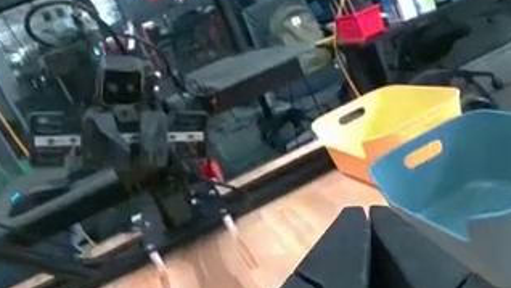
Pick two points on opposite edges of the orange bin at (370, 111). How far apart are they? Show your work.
True size: about 16.0 cm
Edge pixels: (333, 158), (427, 87)
Size in pixels = sqrt((427 - 333)^2 + (158 - 87)^2) = 118 px
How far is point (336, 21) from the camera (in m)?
2.630
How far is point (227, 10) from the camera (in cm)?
347.0
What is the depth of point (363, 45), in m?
2.535
